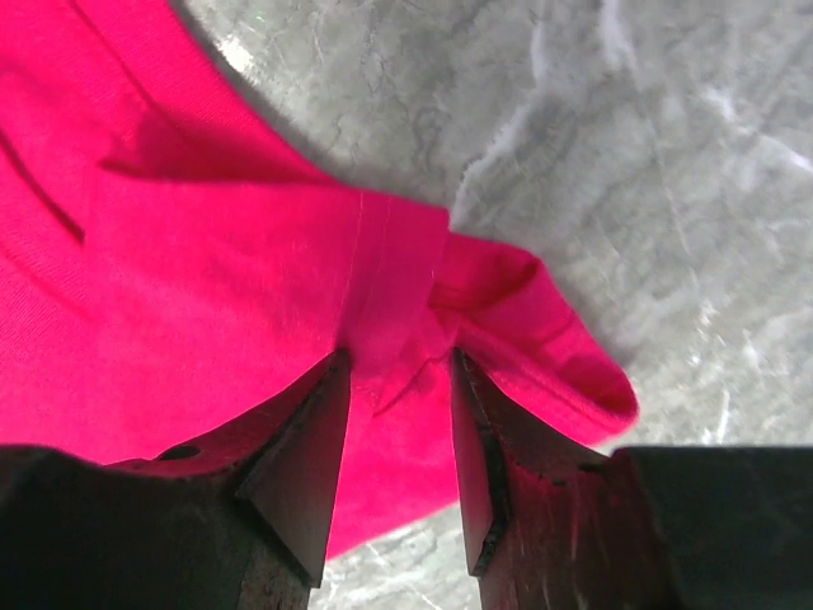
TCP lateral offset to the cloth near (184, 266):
5.4 cm left
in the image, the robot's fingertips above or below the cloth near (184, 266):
below
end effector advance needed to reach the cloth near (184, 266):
0.7 cm
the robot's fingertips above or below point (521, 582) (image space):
above
